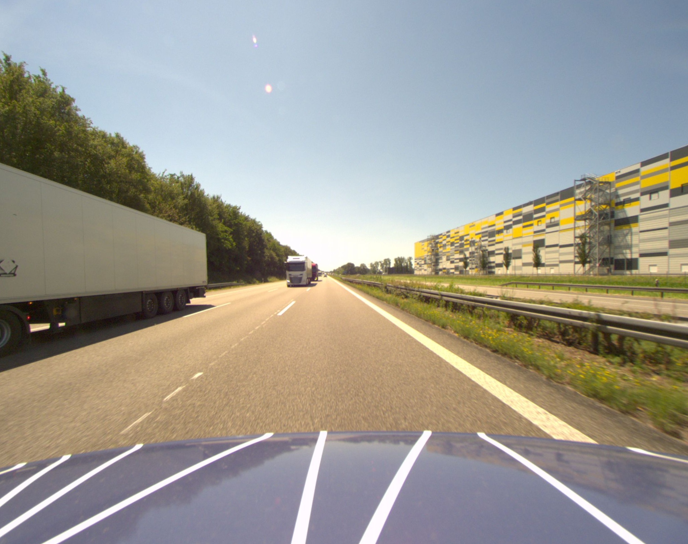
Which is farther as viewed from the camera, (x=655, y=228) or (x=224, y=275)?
(x=655, y=228)

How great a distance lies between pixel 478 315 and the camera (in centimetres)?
1137

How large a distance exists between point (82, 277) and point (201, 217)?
125 ft

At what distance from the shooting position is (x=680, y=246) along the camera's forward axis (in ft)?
238

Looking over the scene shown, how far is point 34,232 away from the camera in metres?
6.54

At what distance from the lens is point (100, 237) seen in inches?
339

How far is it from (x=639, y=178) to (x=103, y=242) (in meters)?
110

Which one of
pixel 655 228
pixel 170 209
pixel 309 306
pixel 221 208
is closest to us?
pixel 309 306

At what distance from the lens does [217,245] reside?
4699 centimetres

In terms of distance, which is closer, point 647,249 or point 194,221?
point 194,221

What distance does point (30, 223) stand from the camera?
6.45 meters

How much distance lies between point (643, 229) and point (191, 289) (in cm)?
10386

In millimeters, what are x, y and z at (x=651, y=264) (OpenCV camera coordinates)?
(72502, -1762, 78609)

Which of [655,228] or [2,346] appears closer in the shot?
[2,346]

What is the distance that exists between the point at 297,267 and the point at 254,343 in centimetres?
3364

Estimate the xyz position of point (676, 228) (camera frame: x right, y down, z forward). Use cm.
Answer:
(7279, -953, 7339)

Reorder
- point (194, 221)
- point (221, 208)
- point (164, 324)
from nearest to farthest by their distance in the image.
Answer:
point (164, 324) < point (194, 221) < point (221, 208)

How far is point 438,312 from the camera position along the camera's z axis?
11.9m

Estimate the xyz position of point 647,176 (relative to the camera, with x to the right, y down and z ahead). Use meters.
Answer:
(72.30, -22.86, 79.69)

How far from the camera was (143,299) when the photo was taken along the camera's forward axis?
10.8 metres

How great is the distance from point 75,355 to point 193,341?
2.44 metres

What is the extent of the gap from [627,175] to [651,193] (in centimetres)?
830

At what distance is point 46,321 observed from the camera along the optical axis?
7.48 m
